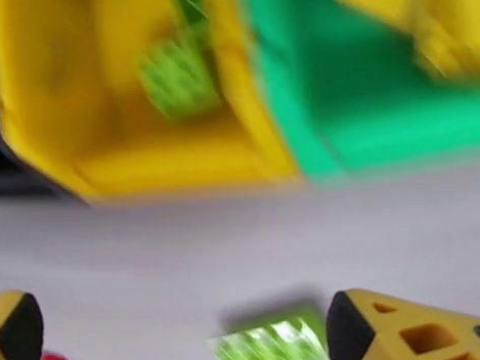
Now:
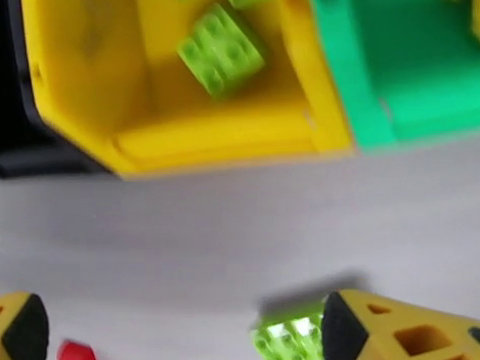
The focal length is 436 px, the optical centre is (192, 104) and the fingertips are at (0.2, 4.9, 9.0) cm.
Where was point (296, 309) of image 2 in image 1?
[254, 320]
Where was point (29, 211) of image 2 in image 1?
[2, 230]
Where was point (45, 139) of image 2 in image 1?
[13, 165]
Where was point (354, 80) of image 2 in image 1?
[295, 118]
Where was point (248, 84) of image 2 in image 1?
[201, 114]
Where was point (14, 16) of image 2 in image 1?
out of view
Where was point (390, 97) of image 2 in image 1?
[335, 130]
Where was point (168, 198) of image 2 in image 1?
[132, 219]
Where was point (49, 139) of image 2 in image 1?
[17, 166]
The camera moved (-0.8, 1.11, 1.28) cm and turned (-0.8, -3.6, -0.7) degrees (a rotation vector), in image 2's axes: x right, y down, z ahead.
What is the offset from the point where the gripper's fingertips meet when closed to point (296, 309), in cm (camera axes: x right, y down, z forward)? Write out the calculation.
Match in image 1: (254, 320)
Lens distortion: too large to triangulate
Depth ~ 21.7 cm
Right of the camera ~ 5.8 cm
Down from the camera ~ 11.5 cm
Offset = (right, down, depth) - fingertips = (5.8, 11.5, 21.7) - (0.2, 4.9, 9.0) = (5.6, 6.6, 12.7) cm
If I closed now, would that point be between the fingertips? no
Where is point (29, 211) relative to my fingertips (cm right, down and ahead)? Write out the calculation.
Match in image 1: (2, 230)
Lens distortion: small
Corrected for the turn = (2, 230) rotated by (0.8, 3.6, 0.7) degrees = (33, 218)
Disparity in y = 218 - 211 = 7 px, too small to triangulate
Depth ~ 31.8 cm
Right of the camera ~ -12.9 cm
Down from the camera ~ 8.5 cm
Offset = (right, down, depth) - fingertips = (-12.9, 8.5, 31.8) - (0.2, 4.9, 9.0) = (-13.1, 3.6, 22.8) cm
If I closed now, would that point be between the fingertips? no
